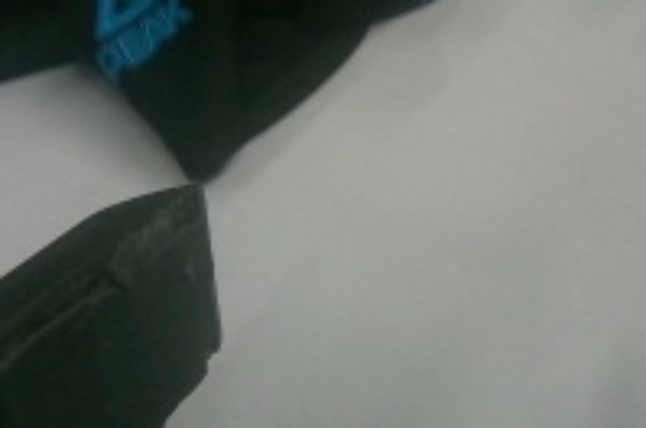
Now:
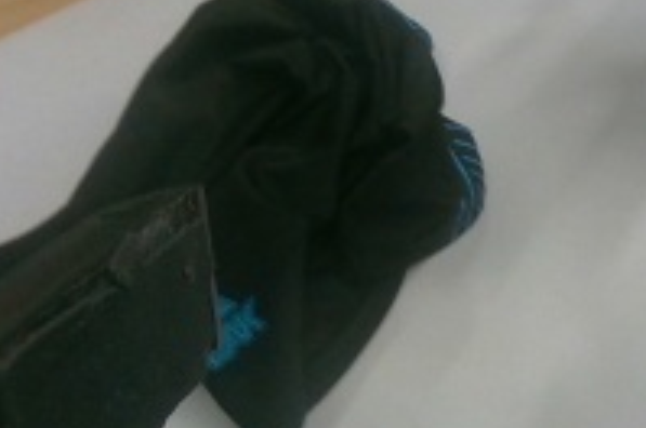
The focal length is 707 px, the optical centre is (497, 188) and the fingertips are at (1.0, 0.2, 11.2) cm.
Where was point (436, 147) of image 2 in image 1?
out of view
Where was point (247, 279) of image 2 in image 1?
out of view
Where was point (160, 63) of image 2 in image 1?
out of view
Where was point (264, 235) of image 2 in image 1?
out of view
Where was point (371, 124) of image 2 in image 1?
out of view
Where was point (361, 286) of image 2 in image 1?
[317, 33]
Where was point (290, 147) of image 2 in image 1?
out of view
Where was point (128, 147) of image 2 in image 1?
out of view
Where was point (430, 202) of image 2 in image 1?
out of view
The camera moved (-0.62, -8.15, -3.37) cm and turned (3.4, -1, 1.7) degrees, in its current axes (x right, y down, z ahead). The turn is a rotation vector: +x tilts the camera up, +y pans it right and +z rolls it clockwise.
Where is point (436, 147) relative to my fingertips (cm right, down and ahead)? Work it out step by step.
Match in image 1: out of view, so can't triangulate
Estimated depth ≈ 27.3 cm
Right of the camera = (x − centre x) × depth ÷ focal length = (436 − 497) × 27.3 ÷ 707 = -2.4 cm
Down from the camera = (y − centre y) × depth ÷ focal length = (147 − 188) × 27.3 ÷ 707 = -1.6 cm
Offset = (right, down, depth) − fingertips = (-2.4, -1.6, 27.3) − (1.0, 0.2, 11.2) = (-3.4, -1.8, 16.1) cm
Between the fingers? no
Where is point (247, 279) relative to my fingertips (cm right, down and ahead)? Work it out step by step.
Match in image 1: out of view, so can't triangulate
Estimated depth ≈ 24.4 cm
Right of the camera = (x − centre x) × depth ÷ focal length = (247 − 497) × 24.4 ÷ 707 = -8.6 cm
Down from the camera = (y − centre y) × depth ÷ focal length = (279 − 188) × 24.4 ÷ 707 = 3.1 cm
Offset = (right, down, depth) − fingertips = (-8.6, 3.1, 24.4) − (1.0, 0.2, 11.2) = (-9.6, 2.9, 13.2) cm
Between the fingers? no
